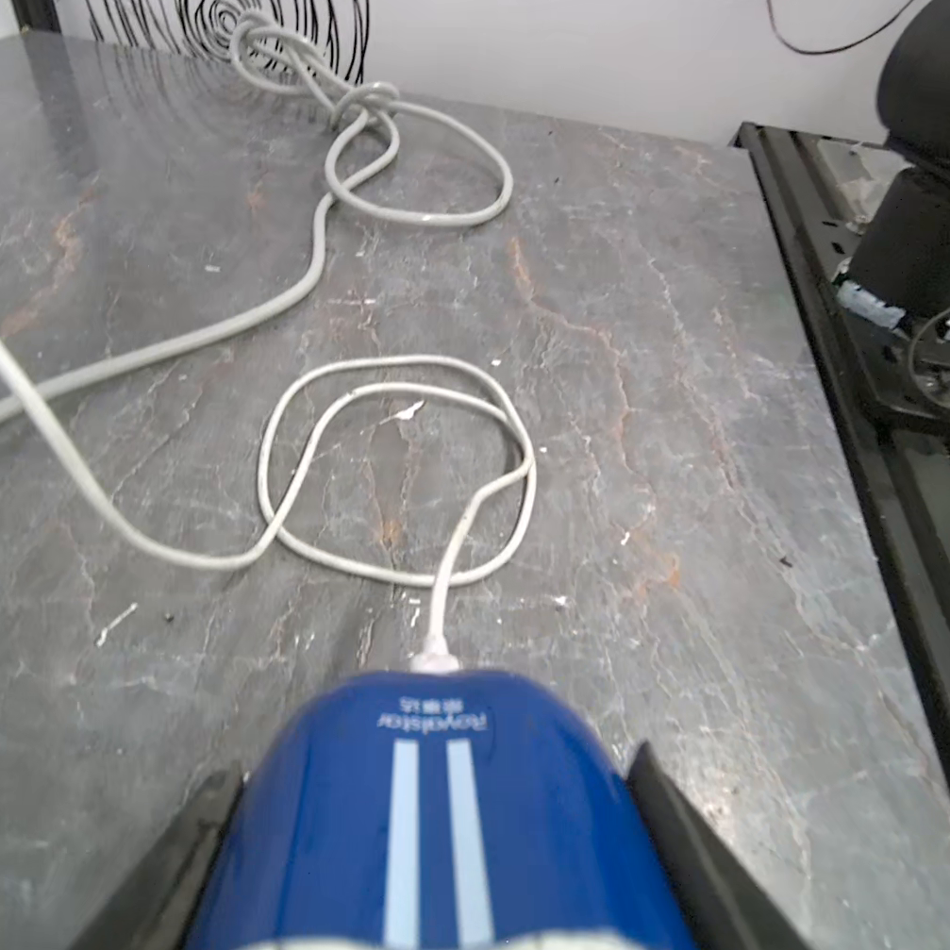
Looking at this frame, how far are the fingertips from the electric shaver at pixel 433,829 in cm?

2.5 centimeters.

